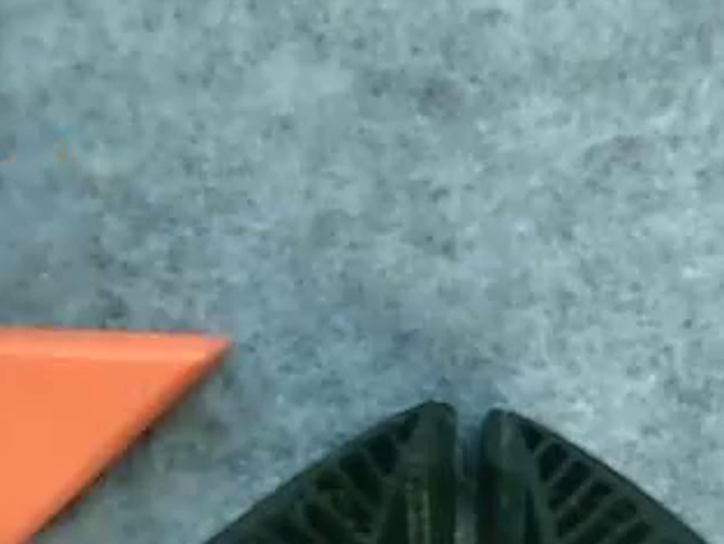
(1) How far off is the surface at (692, 480) from whoever took this picture? (Unit: centimeters) Reply in plain English.
Solution: I'd say 11.3 centimeters.
(2) Please give distance of the surface at (614, 415) from the surface at (58, 17). (Unit: centimeters) Reply in plain English.
Solution: Roughly 7.4 centimeters in a straight line.
(3) Estimate the distance from the camera to the surface at (58, 17). (Unit: centimeters) Reply in plain English.
Solution: 11.7 centimeters, roughly.
(4) What's the camera's distance to the surface at (408, 272)? (Unit: centimeters) Reply in plain English.
Solution: The depth is 11.5 centimeters.
(5) distance from camera to the surface at (648, 188)? (Unit: centimeters) Reply in plain English.
Solution: 11.1 centimeters, roughly.
(6) The surface at (318, 211) closer than 22 centimeters to the lens?
Solution: yes
